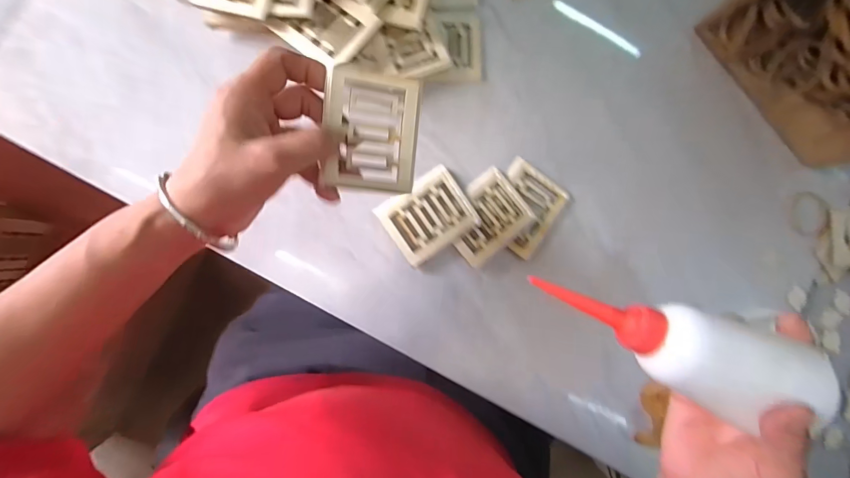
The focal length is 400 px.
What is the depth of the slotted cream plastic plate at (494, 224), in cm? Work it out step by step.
Endpoints: (453, 245), (519, 193)
Physical size ≈ 8.2 cm
Apparent size = √((519 - 453)² + (245 - 193)²) = 84 px
Distance = focal length × physical size / apparent size = 400 × 8.2 / 84 = 39.0 cm
